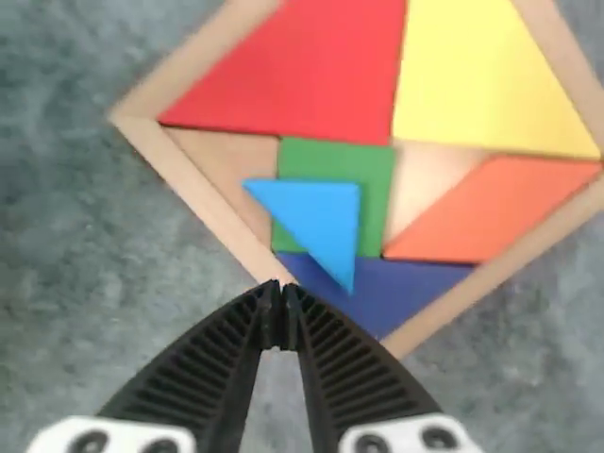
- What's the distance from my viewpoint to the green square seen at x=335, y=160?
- 13.6 cm from the camera.
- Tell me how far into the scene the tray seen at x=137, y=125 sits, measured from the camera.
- It's 13.2 cm away.
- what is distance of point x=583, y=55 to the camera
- 13.7 cm or so.
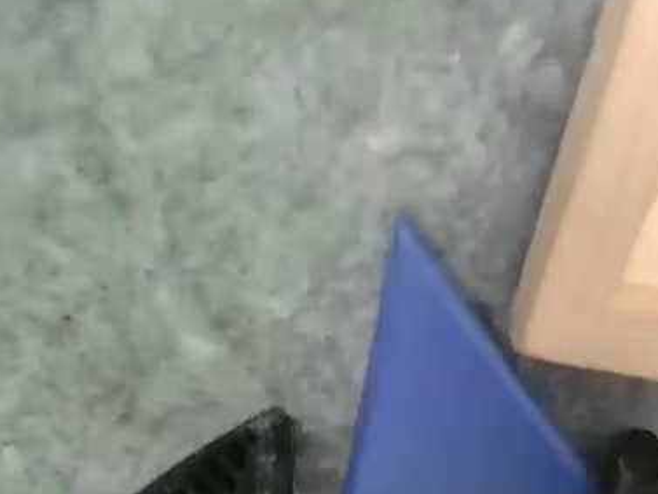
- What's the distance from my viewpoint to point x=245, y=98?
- 9.9 cm from the camera.
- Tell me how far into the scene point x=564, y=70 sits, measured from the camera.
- It's 9.9 cm away.
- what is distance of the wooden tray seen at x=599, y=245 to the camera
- 9.8 cm or so.
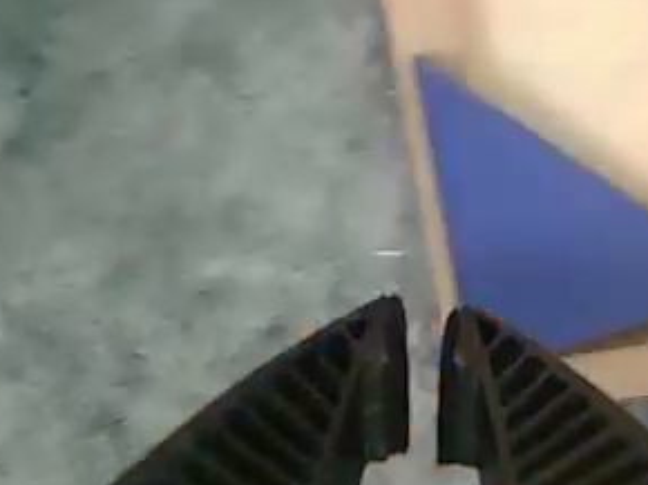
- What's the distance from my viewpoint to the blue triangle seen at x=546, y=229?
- 15.5 cm from the camera.
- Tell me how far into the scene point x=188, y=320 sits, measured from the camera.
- It's 17.7 cm away.
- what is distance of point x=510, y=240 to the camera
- 15.6 cm or so.
